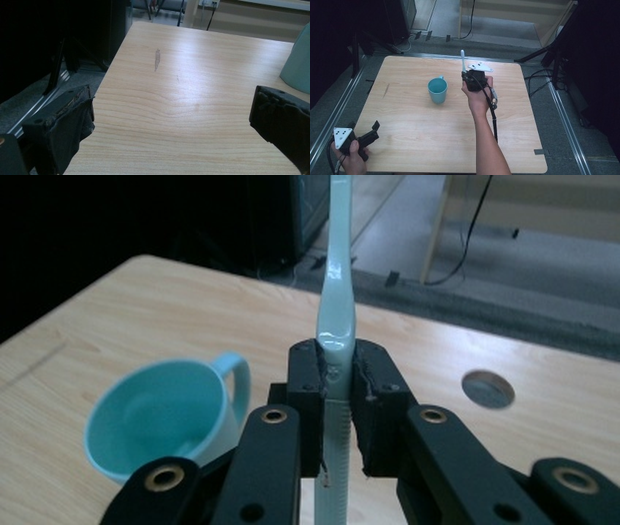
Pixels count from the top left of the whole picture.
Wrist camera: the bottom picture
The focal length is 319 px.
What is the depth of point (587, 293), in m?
1.43
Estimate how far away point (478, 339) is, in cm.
36.7
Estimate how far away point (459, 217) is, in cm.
126.3
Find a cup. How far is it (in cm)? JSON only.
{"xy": [157, 428], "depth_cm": 24.8}
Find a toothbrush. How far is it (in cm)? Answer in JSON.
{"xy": [335, 321], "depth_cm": 9.6}
